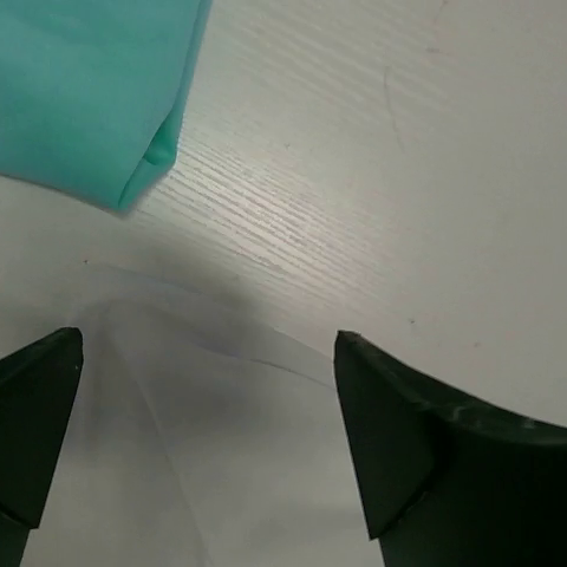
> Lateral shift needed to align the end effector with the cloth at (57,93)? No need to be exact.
2 in left
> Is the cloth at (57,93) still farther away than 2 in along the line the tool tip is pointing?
yep
